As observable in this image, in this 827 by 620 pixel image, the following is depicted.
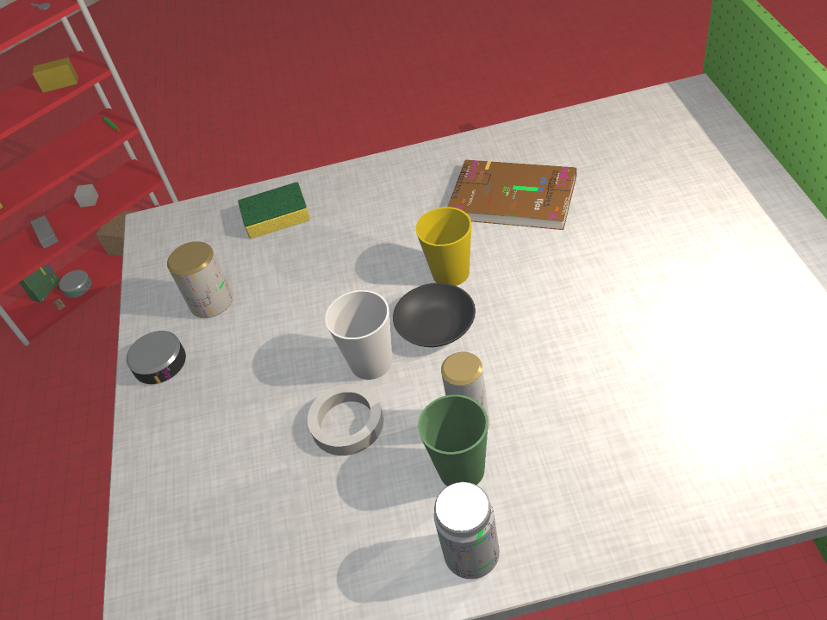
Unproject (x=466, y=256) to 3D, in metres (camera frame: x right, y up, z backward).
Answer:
(0.082, 0.083, -1.276)

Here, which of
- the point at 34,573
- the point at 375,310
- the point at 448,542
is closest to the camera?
the point at 448,542

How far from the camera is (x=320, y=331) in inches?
50.95

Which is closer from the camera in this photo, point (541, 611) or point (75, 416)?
point (541, 611)

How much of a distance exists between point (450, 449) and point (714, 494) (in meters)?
0.337

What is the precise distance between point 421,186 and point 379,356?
1.415 ft

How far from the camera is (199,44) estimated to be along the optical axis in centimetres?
327.5

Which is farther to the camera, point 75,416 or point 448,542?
point 75,416

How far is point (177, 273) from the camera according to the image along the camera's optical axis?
1.269m

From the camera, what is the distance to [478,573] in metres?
0.980

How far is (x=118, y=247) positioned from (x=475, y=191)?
141.3 cm

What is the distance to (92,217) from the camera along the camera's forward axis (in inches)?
91.27

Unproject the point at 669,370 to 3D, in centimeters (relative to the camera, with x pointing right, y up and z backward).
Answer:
(35.9, -8.5, -115.2)

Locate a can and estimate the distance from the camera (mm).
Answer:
(200, 279), 1280 mm

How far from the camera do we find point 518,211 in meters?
1.379

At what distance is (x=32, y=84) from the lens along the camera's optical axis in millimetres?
2118

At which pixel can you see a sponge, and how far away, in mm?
(273, 210), 1448 mm

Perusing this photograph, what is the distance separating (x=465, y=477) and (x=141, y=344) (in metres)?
0.568

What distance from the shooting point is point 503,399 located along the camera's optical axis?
3.807 ft
